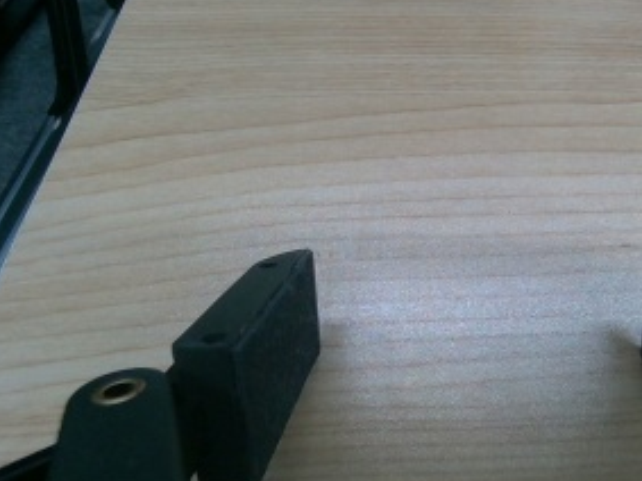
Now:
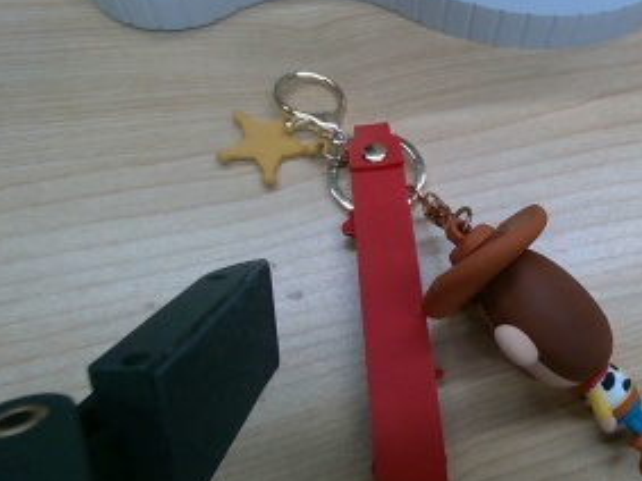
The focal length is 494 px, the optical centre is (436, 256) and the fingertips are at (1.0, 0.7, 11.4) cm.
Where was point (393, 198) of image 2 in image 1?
out of view
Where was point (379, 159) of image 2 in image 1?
out of view
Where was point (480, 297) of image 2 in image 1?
out of view
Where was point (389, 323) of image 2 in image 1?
out of view
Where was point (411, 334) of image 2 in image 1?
out of view
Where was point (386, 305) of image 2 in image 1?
out of view
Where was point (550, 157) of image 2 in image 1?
out of view
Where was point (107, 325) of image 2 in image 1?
[584, 255]
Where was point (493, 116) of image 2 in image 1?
out of view
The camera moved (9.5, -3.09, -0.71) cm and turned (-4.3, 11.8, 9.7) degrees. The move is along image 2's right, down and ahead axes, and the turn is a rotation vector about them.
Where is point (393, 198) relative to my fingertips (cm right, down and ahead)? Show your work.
Match in image 1: out of view, so can't triangulate
Depth by eye ≈ 14.3 cm
Right of the camera = (x - centre x) * depth / focal length = (393 - 436) * 14.3 / 494 = -1.2 cm
Down from the camera = (y - centre y) * depth / focal length = (198 - 256) * 14.3 / 494 = -1.7 cm
From the fingertips = (right, down, depth) - fingertips = (-1.2, -1.7, 14.3) - (1.0, 0.7, 11.4) = (-2.2, -2.4, 2.9) cm
Between the fingers? no
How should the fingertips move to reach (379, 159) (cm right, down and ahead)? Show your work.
Match in image 1: out of view, so can't triangulate
Depth by eye ≈ 15.0 cm
Right of the camera = (x - centre x) * depth / focal length = (379 - 436) * 15.0 / 494 = -1.7 cm
Down from the camera = (y - centre y) * depth / focal length = (159 - 256) * 15.0 / 494 = -2.9 cm
From the fingertips = (right, down, depth) - fingertips = (-1.7, -2.9, 15.0) - (1.0, 0.7, 11.4) = (-2.7, -3.6, 3.6) cm
Between the fingers? no
